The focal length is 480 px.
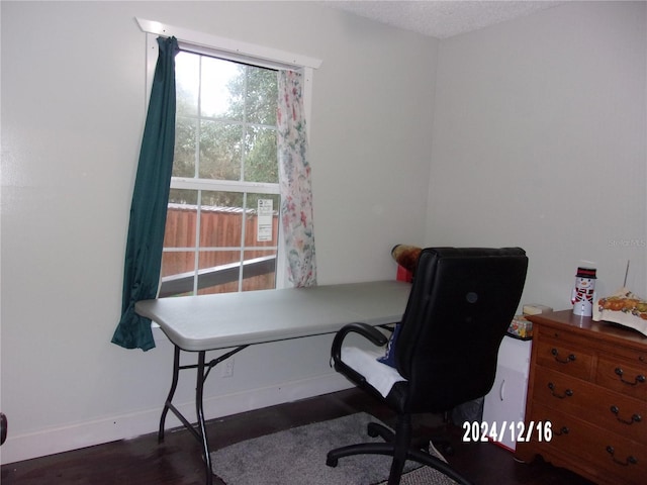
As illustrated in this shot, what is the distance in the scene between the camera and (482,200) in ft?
10.6

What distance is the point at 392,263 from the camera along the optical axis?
3.47 m

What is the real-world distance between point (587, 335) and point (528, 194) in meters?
1.06

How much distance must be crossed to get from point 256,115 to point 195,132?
0.41m

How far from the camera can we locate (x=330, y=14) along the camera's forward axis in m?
2.98

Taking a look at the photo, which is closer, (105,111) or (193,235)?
(105,111)

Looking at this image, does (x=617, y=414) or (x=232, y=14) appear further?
(x=232, y=14)

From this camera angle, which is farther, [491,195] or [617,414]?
[491,195]

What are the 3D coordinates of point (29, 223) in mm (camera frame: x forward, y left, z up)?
(2174, 1321, 84)

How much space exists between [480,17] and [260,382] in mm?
2657

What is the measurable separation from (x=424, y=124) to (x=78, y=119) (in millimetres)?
2303

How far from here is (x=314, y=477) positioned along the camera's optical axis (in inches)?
87.0

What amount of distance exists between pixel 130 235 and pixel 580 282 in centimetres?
226

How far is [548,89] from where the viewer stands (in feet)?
9.40

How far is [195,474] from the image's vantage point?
2186mm

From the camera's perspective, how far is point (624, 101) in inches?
99.3

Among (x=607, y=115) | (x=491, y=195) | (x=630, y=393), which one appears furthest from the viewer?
(x=491, y=195)

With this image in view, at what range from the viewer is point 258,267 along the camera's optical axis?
3.05 metres

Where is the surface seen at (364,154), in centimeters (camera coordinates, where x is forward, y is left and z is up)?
(325, -28, 60)

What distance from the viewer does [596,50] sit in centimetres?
264

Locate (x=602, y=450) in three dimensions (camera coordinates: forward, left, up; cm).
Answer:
(214, -124, -92)

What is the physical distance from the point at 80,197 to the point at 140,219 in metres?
0.28

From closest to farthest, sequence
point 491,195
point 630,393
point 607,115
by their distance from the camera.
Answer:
point 630,393
point 607,115
point 491,195
